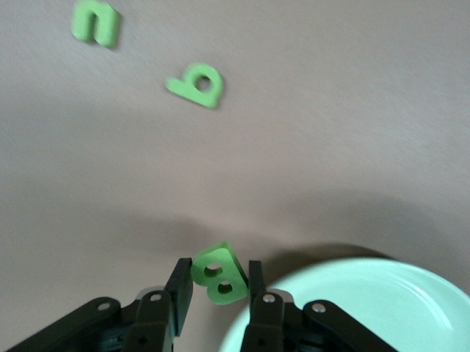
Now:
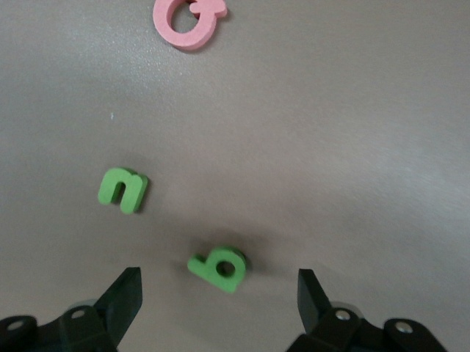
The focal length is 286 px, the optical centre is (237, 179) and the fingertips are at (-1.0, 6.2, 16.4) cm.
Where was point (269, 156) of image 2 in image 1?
out of view
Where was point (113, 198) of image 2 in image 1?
[87, 31]
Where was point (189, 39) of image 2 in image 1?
out of view
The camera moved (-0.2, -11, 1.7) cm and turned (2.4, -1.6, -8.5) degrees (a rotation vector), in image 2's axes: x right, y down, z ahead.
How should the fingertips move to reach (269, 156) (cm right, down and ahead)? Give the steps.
In image 1: out of view, so can't triangulate
Estimated depth ≈ 16.5 cm
Right of the camera = (x - centre x) · depth / focal length = (269 - 237) · 16.5 / 286 = 1.8 cm
Down from the camera = (y - centre y) · depth / focal length = (156 - 179) · 16.5 / 286 = -1.3 cm
From the fingertips = (right, down, depth) - fingertips = (1.8, -1.3, 16.5) - (-1.0, 6.2, 16.4) = (2.8, -7.5, 0.1) cm
Would the fingertips close on that exact spot? no
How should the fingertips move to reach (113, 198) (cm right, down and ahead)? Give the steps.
In image 1: (87, 31)
Lens distortion: small
With the camera's turn undone = (87, 31) rotated by (-2.4, 1.6, 8.5) degrees = (122, 29)
Disparity in y = 29 - 198 = -169 px
Pixels from centre = 29 - 179 = -150 px
Depth = (focal length · move down - pixels from centre · move ahead) / disparity = (286 · (-11) - (-150) · 1.7) / (-169) = (-3146 - (-255)) / (-169) = -2891 / (-169) = 17.1 cm
Right of the camera = (x - centre x) · depth / focal length = (113 - 237) · 17.1 / 286 = -7.4 cm
Down from the camera = (y - centre y) · depth / focal length = (198 - 179) · 17.1 / 286 = 1.1 cm
From the fingertips = (right, down, depth) - fingertips = (-7.4, 1.1, 17.1) - (-1.0, 6.2, 16.4) = (-6.4, -5.1, 0.7) cm
Would the fingertips close on that exact spot? no
